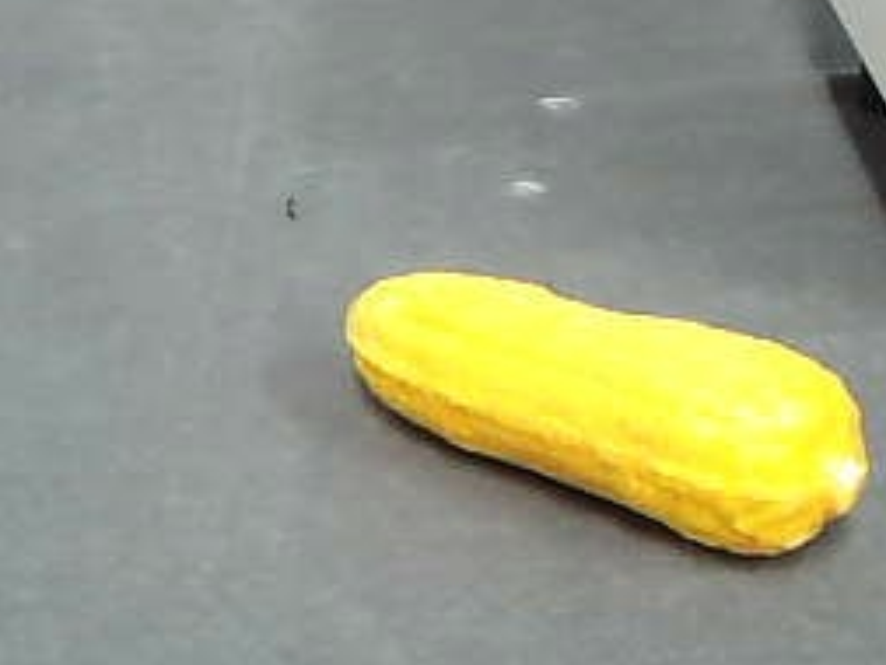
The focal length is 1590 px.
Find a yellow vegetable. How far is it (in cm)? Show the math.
Location: (719, 435)
Edges: (577, 485), (634, 316)
Size in the image = √((634 − 577)² + (485 − 316)²) = 178 px
True size ≈ 4.0 cm
Depth = focal length × true size ÷ size in the image = 1590 × 4.0 ÷ 178 = 35.7 cm
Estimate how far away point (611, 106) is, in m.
0.573
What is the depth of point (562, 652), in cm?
32.3
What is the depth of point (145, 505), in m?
0.369
